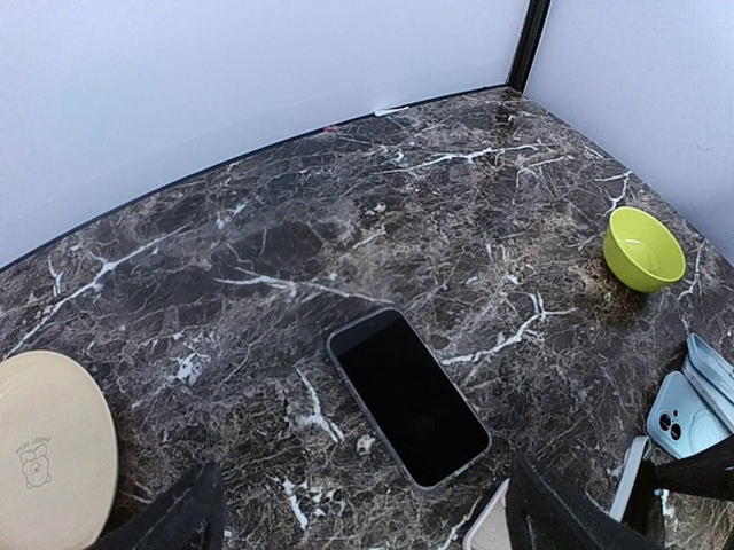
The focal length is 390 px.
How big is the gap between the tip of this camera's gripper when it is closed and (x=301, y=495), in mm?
197

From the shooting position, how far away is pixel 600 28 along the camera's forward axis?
0.521 metres

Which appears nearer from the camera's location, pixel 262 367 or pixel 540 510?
pixel 540 510

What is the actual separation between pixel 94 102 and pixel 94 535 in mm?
419

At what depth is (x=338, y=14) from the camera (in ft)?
1.439

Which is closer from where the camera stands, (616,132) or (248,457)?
(248,457)

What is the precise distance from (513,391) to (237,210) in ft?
1.109

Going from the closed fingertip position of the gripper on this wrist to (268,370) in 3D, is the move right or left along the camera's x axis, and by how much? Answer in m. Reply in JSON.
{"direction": "left", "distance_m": 0.076}

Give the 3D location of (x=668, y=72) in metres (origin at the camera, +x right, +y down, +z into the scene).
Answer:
(0.520, -0.342, 0.453)

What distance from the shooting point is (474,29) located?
57.7 centimetres

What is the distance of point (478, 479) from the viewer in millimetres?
265

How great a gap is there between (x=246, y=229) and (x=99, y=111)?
226mm

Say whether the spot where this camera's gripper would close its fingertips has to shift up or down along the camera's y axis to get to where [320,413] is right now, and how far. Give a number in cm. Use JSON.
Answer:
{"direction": "down", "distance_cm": 5.2}

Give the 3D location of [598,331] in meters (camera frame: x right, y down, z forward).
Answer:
(0.247, 0.056, 0.350)

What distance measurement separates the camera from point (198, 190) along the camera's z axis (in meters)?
0.442

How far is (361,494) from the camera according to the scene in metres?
0.257

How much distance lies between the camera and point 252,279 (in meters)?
0.368

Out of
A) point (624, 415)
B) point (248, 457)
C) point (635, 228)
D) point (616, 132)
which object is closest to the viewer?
point (248, 457)

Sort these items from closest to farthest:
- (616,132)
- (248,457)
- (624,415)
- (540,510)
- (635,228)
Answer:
(540,510) → (248,457) → (624,415) → (635,228) → (616,132)

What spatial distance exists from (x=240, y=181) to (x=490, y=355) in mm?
341

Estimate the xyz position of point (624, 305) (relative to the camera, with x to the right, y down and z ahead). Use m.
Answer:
(0.299, 0.032, 0.371)

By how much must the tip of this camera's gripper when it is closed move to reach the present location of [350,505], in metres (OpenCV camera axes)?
(-0.008, 0.111, 0.159)

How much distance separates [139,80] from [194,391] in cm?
33.9

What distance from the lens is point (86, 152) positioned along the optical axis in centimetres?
37.2

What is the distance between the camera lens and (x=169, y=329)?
0.328 metres

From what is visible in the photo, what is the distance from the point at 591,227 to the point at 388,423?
0.366 metres

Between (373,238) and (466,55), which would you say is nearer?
(373,238)
